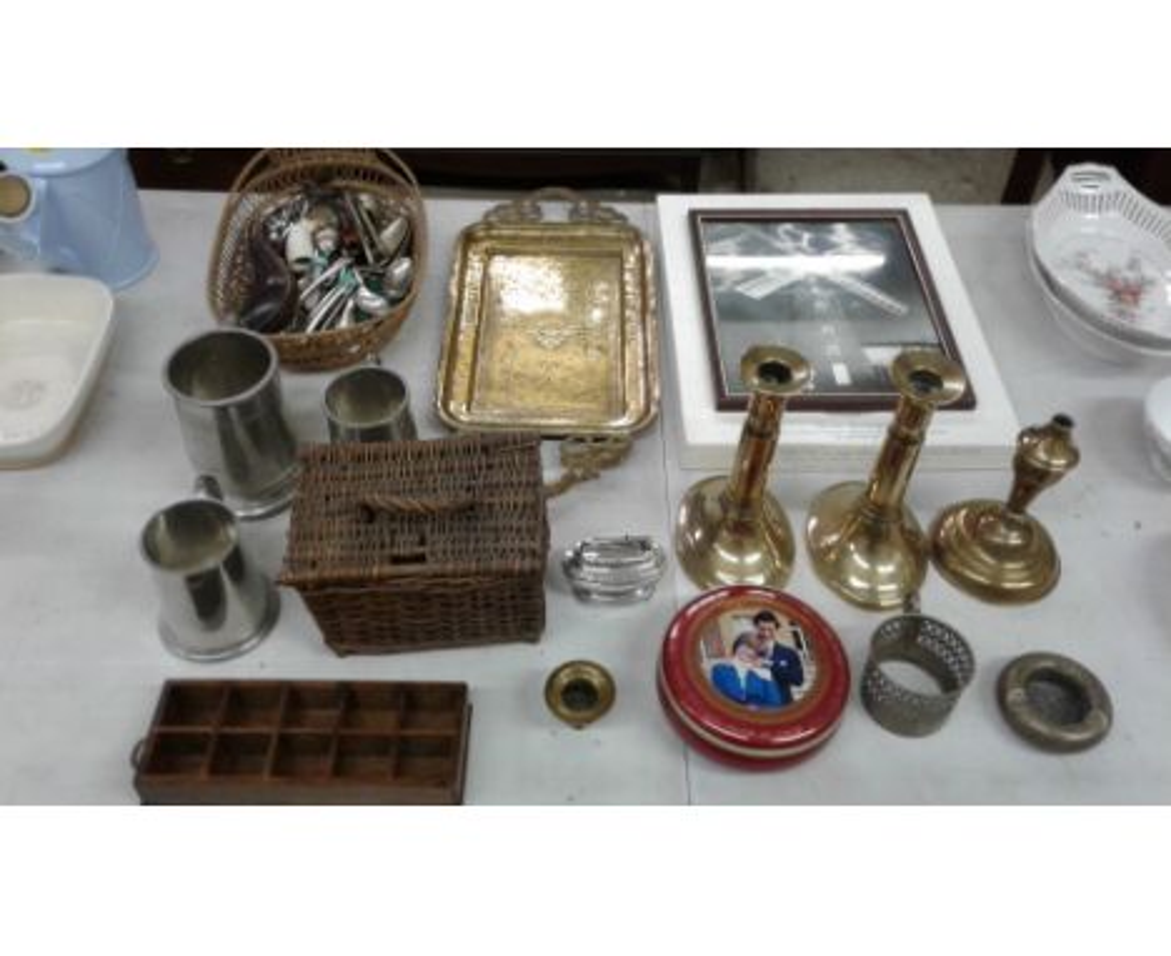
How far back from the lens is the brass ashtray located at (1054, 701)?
About 1.38 m

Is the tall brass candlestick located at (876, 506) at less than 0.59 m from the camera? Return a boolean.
False

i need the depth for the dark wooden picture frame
About 1.66 m

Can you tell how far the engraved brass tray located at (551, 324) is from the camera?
About 1.66 m

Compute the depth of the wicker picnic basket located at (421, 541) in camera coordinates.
About 1.31 m

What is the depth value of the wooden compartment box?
About 1.33 m

